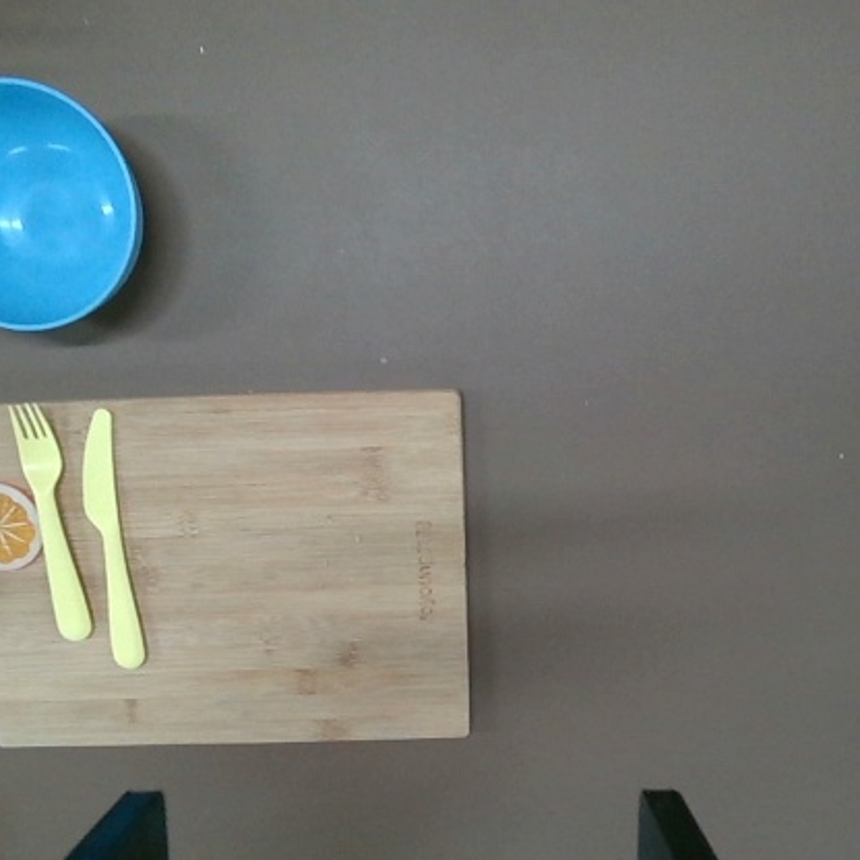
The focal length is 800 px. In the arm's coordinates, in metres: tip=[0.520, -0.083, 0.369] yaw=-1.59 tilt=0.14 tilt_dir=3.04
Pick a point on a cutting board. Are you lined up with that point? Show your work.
Cutting board: pixel (294, 521)
Going straight down, the gripper lands at: (445, 472)
Offset right in the picture: about -0.099 m
Offset up in the picture: about -0.031 m
Picture right, in the arm's axes = (cos(yaw), sin(yaw)) = (cos(-1.59), sin(-1.59)) = (-0.019, -1.000)
Picture up, in the arm's axes = (-sin(yaw), cos(yaw)) = (1.000, -0.019)
Move = offset right * picture right + offset up * picture up = -0.099 * (-0.019, -1.000) + (-0.031) * (1.000, -0.019) = (-0.029, 0.100) m
New position = tip + move = (0.520, -0.083) + (-0.029, 0.100) = (0.491, 0.017) m
Distance to move = sqrt((-0.029)^2 + 0.100^2) = 0.104 m
Lined up (within 0.02 m)? 0.104 >= 0.02, so no
